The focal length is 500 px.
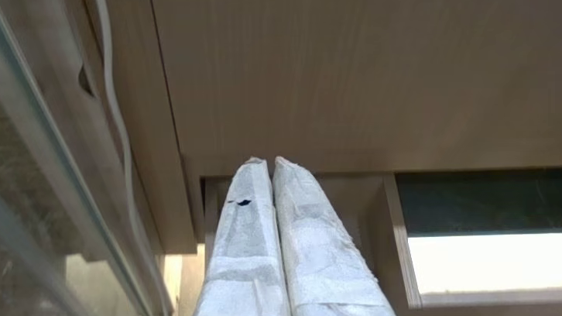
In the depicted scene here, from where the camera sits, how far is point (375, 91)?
0.572 metres

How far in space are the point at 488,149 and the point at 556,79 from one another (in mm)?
129

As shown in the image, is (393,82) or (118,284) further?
(118,284)

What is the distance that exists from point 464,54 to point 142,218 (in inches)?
17.06

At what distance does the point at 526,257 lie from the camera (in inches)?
34.81

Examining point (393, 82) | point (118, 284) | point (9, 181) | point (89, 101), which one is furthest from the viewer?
point (118, 284)

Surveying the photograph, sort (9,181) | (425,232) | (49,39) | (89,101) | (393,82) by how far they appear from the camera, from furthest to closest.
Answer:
1. (425,232)
2. (393,82)
3. (89,101)
4. (49,39)
5. (9,181)

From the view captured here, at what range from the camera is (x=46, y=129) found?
1.421 feet

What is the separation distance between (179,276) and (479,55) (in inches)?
27.43

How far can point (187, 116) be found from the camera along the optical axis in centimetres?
57.7

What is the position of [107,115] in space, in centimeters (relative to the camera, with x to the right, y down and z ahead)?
(-17.6, -4.2, 50.4)

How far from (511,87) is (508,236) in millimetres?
410

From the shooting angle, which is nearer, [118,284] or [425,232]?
[118,284]

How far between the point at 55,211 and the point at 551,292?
62.6 centimetres

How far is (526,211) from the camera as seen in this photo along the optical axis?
3.093 feet

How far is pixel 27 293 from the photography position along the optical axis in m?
0.971

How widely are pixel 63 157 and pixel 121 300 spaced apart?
308 mm

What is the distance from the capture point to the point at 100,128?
0.504 m

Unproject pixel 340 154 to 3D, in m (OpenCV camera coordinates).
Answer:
(0.075, -0.002, 0.674)

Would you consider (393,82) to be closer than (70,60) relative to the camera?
No

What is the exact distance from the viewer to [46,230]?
418 mm

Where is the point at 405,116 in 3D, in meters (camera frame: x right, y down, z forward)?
(0.142, -0.046, 0.614)

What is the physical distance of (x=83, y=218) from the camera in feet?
1.731
